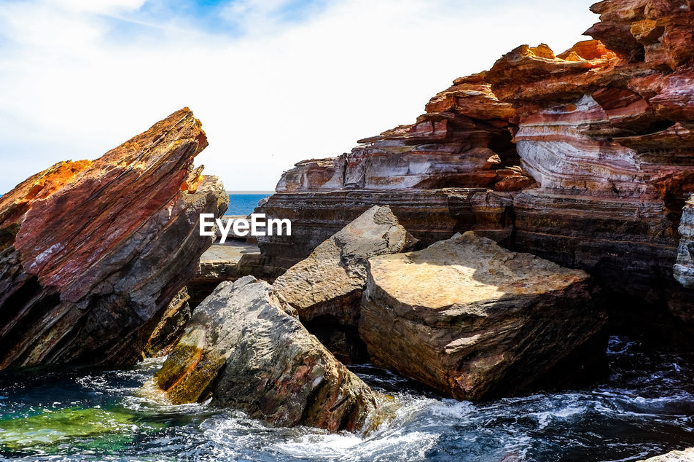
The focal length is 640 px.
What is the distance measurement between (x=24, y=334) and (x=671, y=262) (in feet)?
39.6

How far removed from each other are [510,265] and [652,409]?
339cm

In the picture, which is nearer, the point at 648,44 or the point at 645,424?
the point at 645,424

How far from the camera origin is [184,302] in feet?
47.8

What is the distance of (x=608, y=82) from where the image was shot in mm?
14149

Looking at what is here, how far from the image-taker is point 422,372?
35.0ft

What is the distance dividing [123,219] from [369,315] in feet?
16.4

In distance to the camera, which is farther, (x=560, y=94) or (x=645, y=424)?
(x=560, y=94)

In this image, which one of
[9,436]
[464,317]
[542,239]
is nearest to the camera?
[9,436]

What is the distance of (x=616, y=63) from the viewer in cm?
1461

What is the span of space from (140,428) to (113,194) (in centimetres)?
478

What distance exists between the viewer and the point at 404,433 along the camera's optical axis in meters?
8.76

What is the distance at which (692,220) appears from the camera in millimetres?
8780

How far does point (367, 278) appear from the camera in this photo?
1224cm

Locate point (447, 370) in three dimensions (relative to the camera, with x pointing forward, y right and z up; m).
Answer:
(9.94, 1.53, -2.14)

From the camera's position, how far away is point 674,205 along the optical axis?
12.1 metres

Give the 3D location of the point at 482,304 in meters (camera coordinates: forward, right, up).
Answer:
(10.20, 2.13, -1.16)

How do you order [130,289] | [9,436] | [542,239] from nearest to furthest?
[9,436] < [130,289] < [542,239]

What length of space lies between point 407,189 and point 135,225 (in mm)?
9097

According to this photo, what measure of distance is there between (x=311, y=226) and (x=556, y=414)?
10728mm

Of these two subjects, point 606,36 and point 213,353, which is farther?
point 606,36

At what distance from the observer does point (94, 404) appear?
33.0ft

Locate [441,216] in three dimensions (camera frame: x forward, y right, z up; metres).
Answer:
(16.09, 2.34, 0.37)
